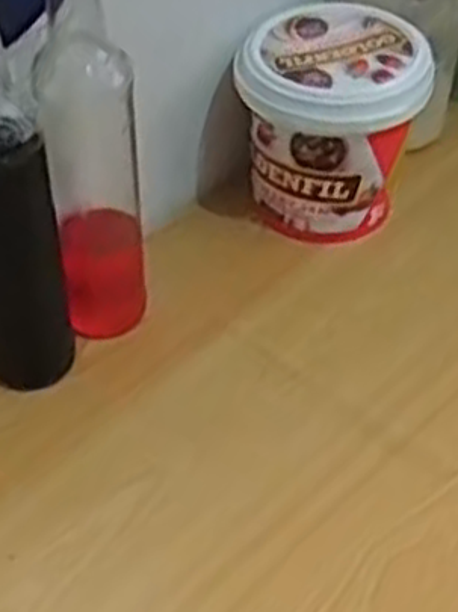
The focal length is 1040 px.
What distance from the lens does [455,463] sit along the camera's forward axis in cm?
64.2

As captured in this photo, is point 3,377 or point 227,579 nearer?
point 227,579

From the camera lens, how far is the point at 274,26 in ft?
2.449

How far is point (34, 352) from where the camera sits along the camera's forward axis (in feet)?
2.219

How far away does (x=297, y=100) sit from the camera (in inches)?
27.45

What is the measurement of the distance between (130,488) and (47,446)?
0.067 metres

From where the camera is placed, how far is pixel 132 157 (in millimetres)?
647

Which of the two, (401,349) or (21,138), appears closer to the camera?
(21,138)

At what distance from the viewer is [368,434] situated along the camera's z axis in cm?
66.5

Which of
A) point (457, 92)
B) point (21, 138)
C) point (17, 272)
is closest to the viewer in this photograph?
point (21, 138)

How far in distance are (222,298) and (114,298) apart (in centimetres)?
8.0

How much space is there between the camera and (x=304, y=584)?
583 millimetres

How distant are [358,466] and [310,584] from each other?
0.092 m

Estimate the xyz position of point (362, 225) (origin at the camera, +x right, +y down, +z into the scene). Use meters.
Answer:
(0.097, -0.058, 0.780)

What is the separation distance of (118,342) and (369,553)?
22.8cm

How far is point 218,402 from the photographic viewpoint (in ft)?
2.219

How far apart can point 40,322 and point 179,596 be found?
0.202 meters

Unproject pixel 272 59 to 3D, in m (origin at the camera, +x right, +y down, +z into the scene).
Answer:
(0.029, -0.167, 0.725)

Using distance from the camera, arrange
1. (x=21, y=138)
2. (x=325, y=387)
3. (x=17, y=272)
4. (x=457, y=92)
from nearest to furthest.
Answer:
1. (x=21, y=138)
2. (x=17, y=272)
3. (x=325, y=387)
4. (x=457, y=92)

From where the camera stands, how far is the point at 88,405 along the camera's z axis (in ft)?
2.225

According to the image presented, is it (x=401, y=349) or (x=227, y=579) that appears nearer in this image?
(x=227, y=579)

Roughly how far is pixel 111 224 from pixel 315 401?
177 millimetres

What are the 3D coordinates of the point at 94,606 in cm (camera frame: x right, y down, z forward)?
(-7.5, 16.8, 56.3)
